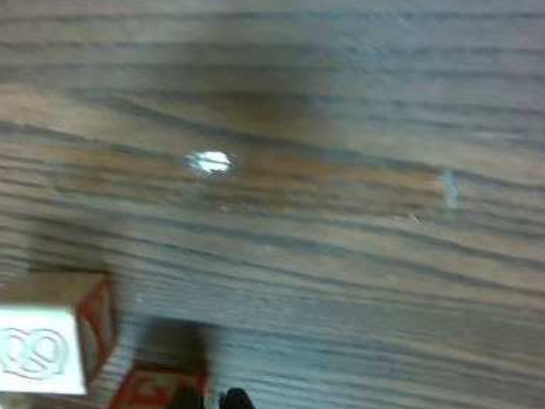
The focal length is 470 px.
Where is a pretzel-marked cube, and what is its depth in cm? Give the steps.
Pixel: (48, 330)
Edges: (46, 273), (46, 392)
Apparent size = 392 - 273 = 119 px
Physical size: about 3.8 cm
Distance from the camera = focal length * physical size / apparent size = 470 * 3.8 / 119 = 15.0 cm
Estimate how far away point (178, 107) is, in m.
0.143
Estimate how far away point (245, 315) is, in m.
0.161
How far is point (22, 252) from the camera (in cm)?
16.4
